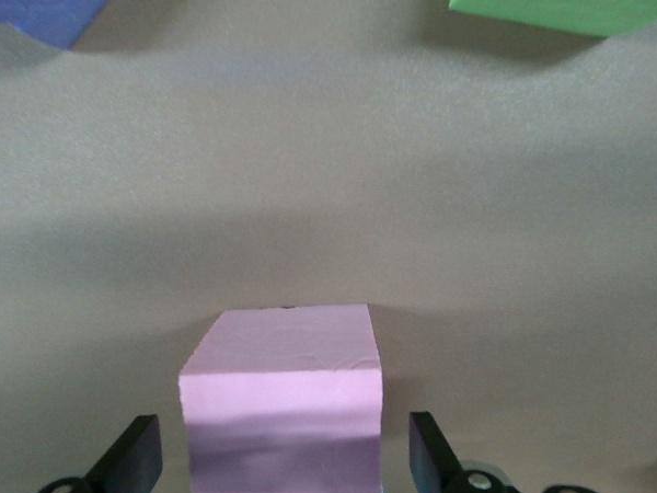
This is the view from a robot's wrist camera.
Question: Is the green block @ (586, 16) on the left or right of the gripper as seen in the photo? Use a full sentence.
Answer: The lateral correction needed for the green block @ (586, 16) is to the right.

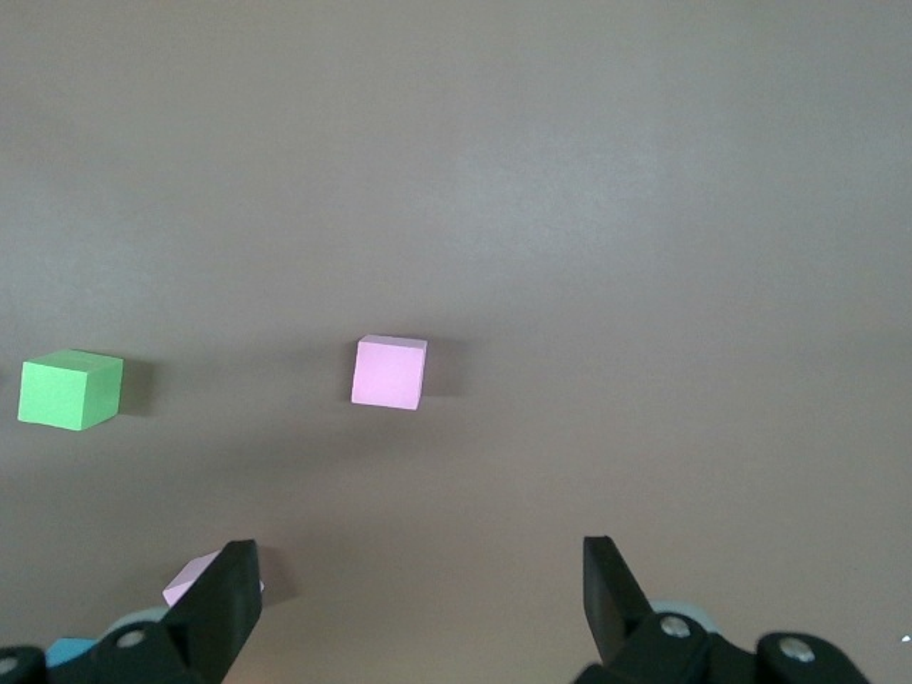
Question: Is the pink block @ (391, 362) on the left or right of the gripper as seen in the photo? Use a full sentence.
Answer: The lateral correction needed for the pink block @ (391, 362) is to the left.

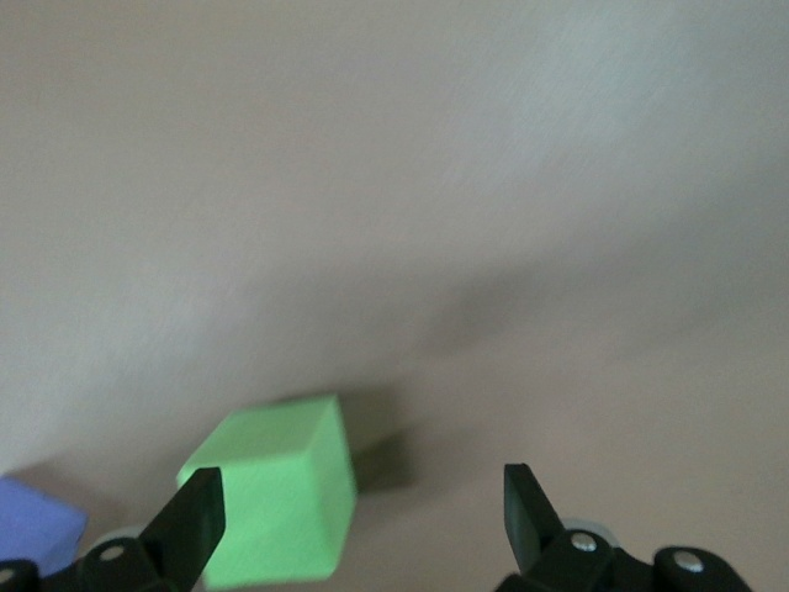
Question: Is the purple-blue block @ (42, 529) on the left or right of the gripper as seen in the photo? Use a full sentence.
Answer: The lateral correction needed for the purple-blue block @ (42, 529) is to the left.

